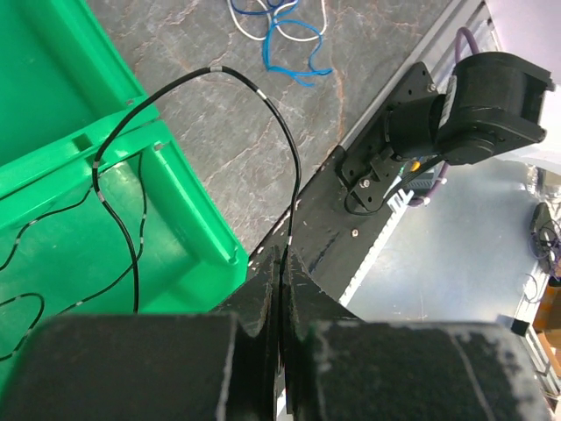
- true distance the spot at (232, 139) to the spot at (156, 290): 0.136 metres.
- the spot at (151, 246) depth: 0.253 metres.
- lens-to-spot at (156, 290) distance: 0.257 metres.
